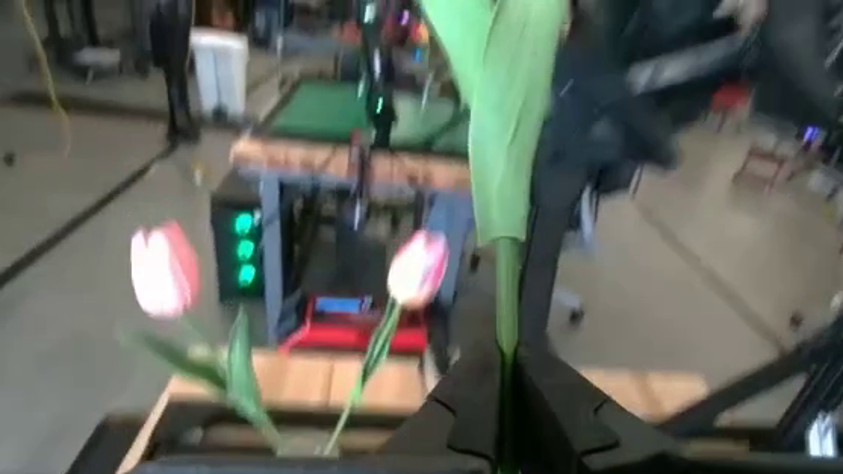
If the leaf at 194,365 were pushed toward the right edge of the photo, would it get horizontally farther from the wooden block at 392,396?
no
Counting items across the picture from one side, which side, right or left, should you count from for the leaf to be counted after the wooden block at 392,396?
right
